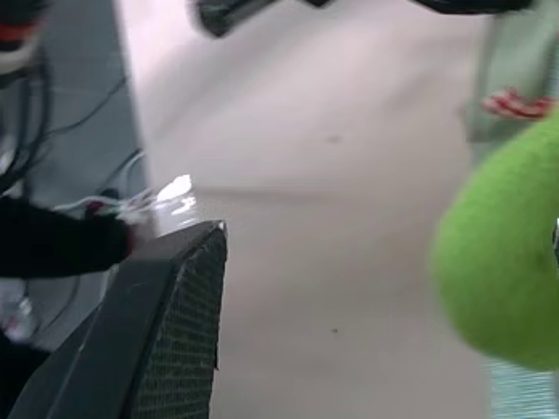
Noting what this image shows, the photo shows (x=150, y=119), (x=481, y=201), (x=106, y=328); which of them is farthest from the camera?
(x=150, y=119)

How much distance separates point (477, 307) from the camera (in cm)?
11.9

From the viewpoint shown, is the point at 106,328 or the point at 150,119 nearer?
the point at 106,328

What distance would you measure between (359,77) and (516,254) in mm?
234

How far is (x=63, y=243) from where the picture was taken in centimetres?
107.0

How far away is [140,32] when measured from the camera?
453 mm

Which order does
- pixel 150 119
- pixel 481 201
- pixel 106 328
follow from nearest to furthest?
pixel 106 328, pixel 481 201, pixel 150 119

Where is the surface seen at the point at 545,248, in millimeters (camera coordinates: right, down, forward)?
(49, 7, 115)

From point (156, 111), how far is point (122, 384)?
0.358 meters

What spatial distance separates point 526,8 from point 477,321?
0.091 meters

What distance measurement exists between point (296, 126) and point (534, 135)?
23.0 cm

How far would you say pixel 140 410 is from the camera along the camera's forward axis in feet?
0.210

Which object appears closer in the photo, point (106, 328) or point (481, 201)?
point (106, 328)

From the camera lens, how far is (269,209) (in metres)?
0.326

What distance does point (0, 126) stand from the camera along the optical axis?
29.7 centimetres

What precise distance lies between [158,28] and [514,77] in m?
0.322

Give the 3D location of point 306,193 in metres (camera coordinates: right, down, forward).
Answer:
(0.014, -0.008, 0.320)

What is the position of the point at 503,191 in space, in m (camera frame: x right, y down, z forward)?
(0.043, -0.003, 0.118)

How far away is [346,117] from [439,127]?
53 mm

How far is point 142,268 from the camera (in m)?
0.080

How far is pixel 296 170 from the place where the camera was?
329mm

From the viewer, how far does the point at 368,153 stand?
0.311 m
